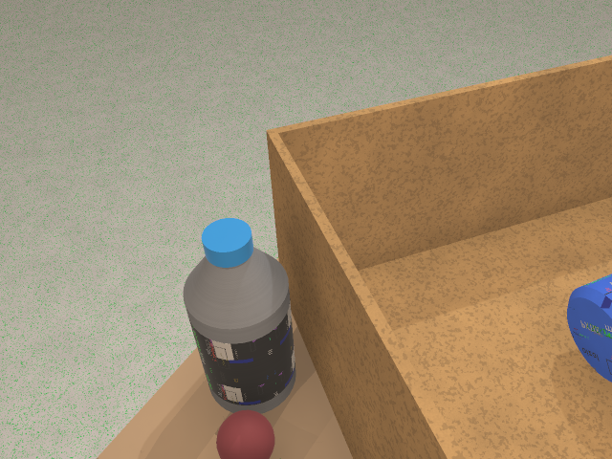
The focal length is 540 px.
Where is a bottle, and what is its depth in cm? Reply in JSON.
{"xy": [241, 319], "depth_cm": 32.8}
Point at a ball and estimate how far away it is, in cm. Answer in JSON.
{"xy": [246, 436], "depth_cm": 35.0}
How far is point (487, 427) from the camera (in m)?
0.386
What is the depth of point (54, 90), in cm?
228.9
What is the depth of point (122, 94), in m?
2.245
